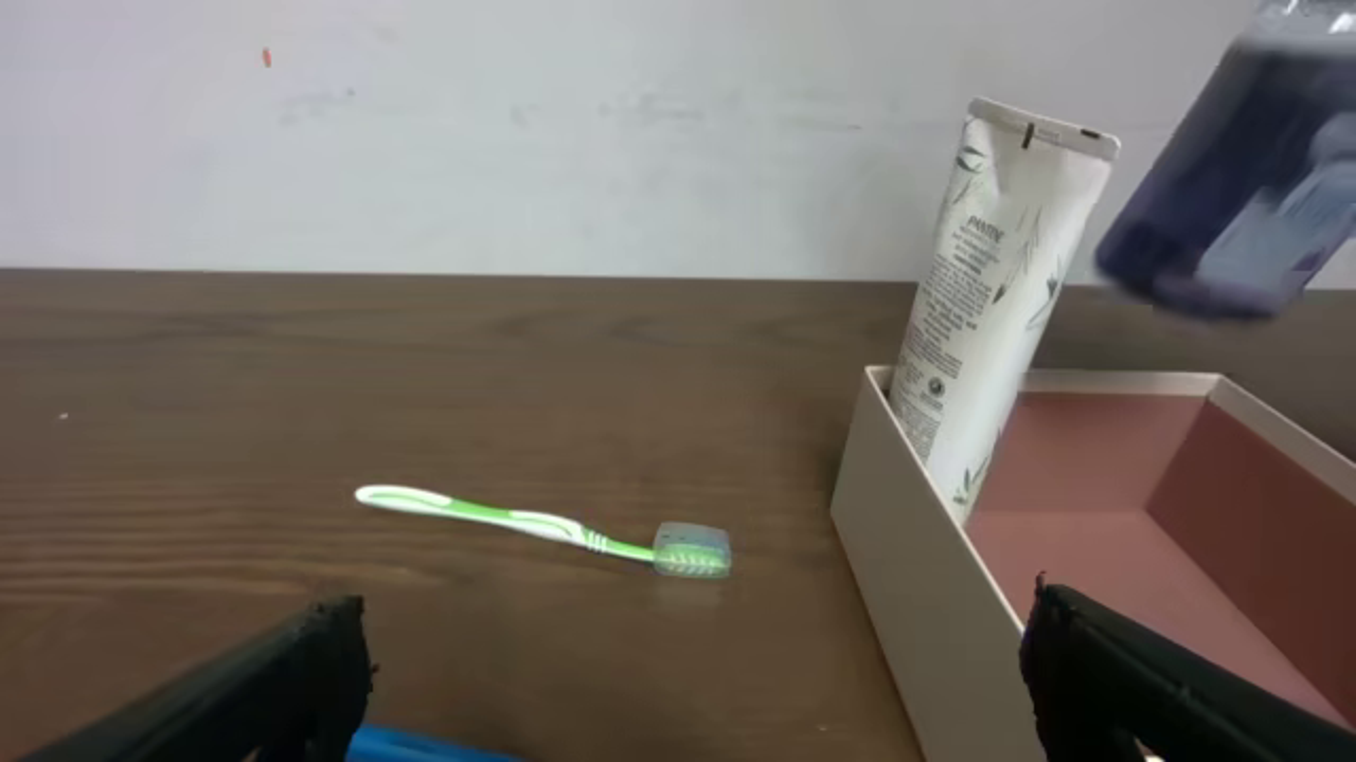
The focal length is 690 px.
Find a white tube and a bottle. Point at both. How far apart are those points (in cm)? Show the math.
White tube: at (1032, 161), depth ≈ 23.6 cm
Bottle: at (1236, 221), depth ≈ 22.6 cm
Gap in the image plane ≈ 6.7 cm
Depth gap = 23.6 - 22.6 = 1.0 cm
Distance = sqrt(gap in the image plane^2 + depth gap^2) = sqrt(6.7^2 + 1.0^2) = 6.8 cm
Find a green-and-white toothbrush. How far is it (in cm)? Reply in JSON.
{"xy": [689, 553], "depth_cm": 31.9}
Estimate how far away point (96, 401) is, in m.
0.405
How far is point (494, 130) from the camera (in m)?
0.537
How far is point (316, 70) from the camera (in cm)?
50.0
